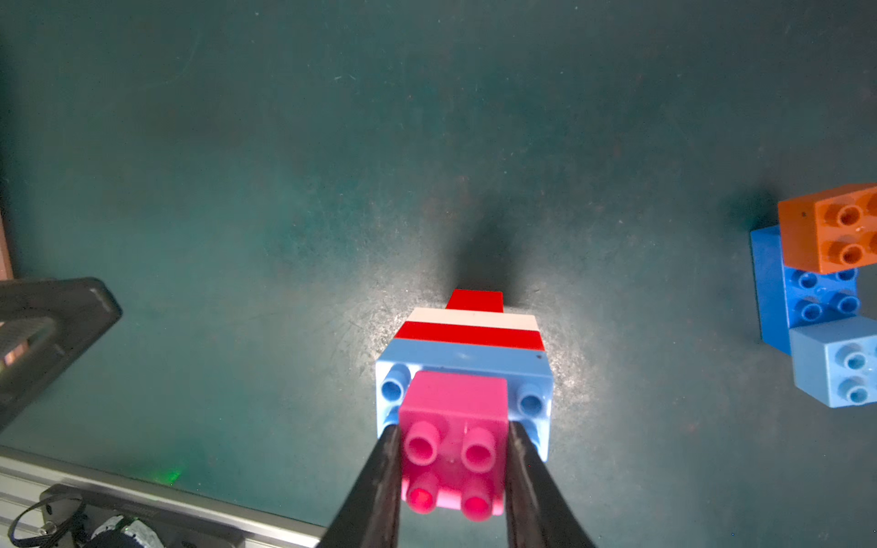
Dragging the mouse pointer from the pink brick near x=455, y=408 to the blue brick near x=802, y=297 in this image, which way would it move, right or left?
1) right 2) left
1)
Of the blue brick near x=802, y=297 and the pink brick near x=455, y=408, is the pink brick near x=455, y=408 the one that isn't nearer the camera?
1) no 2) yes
1)
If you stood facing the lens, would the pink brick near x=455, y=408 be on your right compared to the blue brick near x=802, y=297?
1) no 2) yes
2)
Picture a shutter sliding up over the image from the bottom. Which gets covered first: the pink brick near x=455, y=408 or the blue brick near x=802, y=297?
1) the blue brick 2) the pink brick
2)
